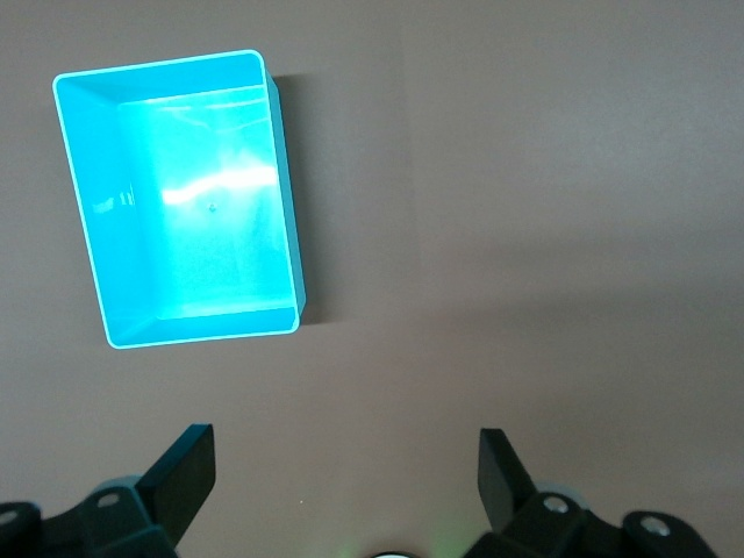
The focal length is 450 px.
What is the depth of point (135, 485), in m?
0.114
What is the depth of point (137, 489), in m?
0.116
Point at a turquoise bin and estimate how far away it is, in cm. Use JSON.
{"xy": [174, 142], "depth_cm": 60.4}
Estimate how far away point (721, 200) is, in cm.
59.7
